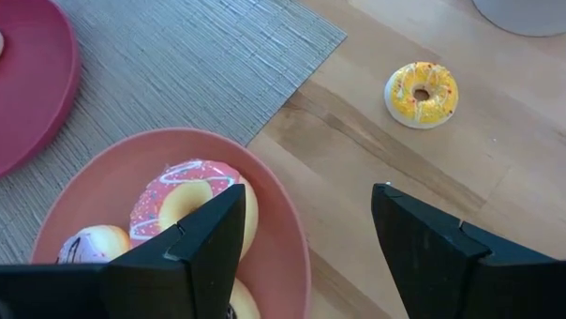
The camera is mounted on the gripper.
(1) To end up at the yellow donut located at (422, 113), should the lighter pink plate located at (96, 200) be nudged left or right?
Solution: right
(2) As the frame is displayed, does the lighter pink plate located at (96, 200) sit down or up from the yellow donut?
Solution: down
